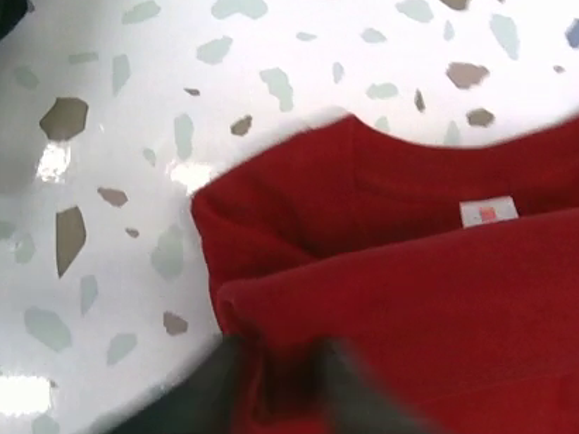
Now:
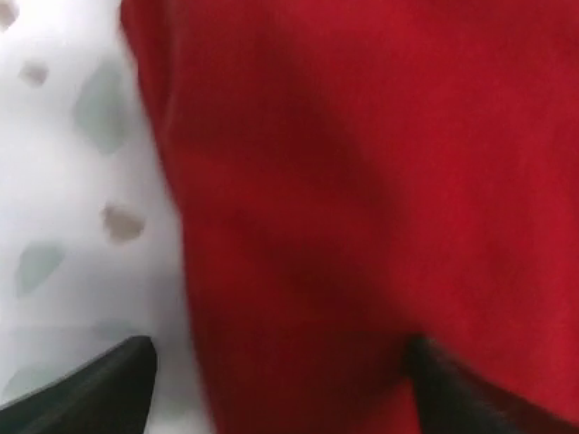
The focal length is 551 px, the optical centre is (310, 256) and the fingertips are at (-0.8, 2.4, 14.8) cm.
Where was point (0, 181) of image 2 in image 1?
[104, 296]
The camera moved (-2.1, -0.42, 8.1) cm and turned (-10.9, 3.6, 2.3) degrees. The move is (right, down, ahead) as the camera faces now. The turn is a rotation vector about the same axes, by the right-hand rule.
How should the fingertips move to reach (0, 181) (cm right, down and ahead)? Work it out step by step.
Same point in image 1: (104, 296)
Lens distortion: small
Corrected for the turn = (104, 296) rotated by (10.9, -3.6, -2.3) degrees = (62, 200)
Parallax in x = 62 - 0 = 62 px
Pixels from centre = 62 - 310 = -248 px
Depth = (focal length × move right - pixels from centre × move ahead) / parallax = (551 × (-2.1) - (-248) × 8.1) / 62 = (-1157.1 - (-2008.8)) / 62 = 851.7 / 62 = 13.7 cm
Right of the camera = (x - centre x) × depth / focal length = (0 - 310) × 13.7 / 551 = -7.7 cm
Down from the camera = (y - centre y) × depth / focal length = (181 - 256) × 13.7 / 551 = -1.9 cm
From the fingertips = (right, down, depth) - fingertips = (-7.7, -1.9, 13.7) - (-0.8, 2.4, 14.8) = (-6.9, -4.3, -1.1) cm
Would the fingertips close on that exact spot? no
